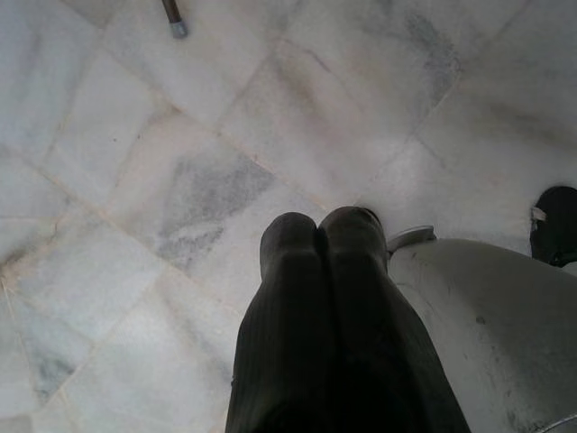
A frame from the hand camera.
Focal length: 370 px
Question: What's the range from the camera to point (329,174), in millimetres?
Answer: 616 millimetres

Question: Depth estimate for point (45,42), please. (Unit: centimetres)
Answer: 66.0 centimetres

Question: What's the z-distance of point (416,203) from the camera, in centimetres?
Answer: 60.2 centimetres

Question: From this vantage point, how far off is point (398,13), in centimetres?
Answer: 58.1 centimetres

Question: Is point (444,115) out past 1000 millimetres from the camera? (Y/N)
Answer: N

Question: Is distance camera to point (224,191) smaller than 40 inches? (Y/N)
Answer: Y

